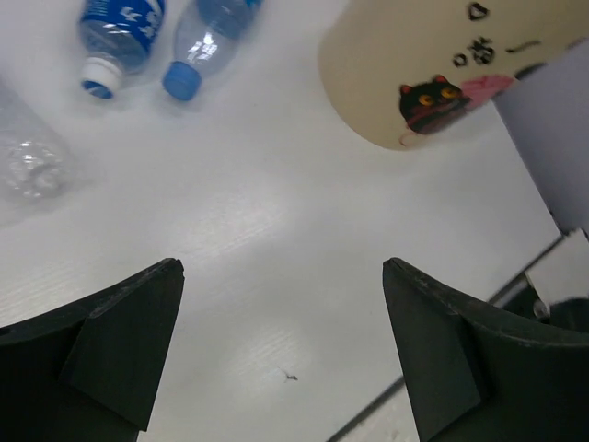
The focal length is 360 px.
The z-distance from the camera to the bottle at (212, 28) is 13.7 in.
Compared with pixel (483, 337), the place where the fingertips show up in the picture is higher.
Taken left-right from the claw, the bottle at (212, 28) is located 3.0 in to the left.
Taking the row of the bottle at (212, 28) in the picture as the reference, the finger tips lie below it.
